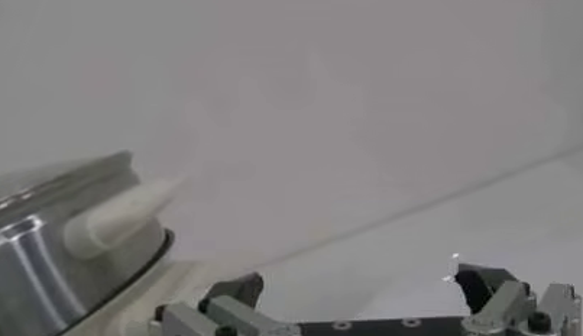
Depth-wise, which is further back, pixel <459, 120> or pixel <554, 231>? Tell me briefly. Pixel <459, 120> sits farther back.
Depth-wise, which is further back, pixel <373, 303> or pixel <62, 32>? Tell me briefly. Pixel <62, 32> sits farther back.
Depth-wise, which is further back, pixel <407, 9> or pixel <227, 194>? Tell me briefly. Pixel <227, 194> sits farther back.
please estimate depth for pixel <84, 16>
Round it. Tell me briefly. 24in.
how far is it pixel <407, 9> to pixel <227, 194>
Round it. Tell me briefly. Just about 13in.
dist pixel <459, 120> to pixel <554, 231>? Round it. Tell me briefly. Somewhere around 8in.
